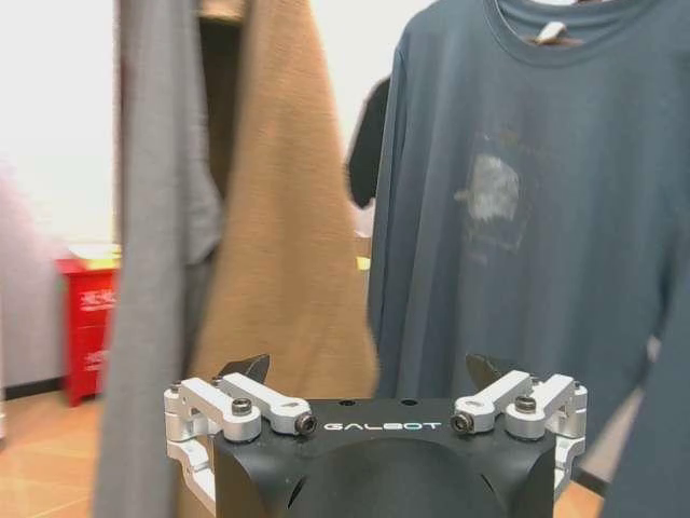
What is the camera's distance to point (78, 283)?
1.468 meters

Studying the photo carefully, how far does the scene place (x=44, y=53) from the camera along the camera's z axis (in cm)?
149.2

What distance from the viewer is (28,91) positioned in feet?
4.885
